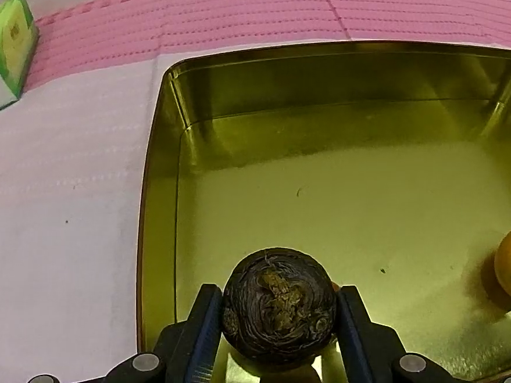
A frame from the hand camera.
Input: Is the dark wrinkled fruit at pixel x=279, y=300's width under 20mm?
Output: nope
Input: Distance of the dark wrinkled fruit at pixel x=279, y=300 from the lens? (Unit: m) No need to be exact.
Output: Somewhere near 0.10m.
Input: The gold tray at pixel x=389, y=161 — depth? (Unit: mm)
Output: Close to 199mm.
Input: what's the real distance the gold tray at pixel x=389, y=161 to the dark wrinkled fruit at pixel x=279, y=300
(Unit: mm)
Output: I get 127mm.
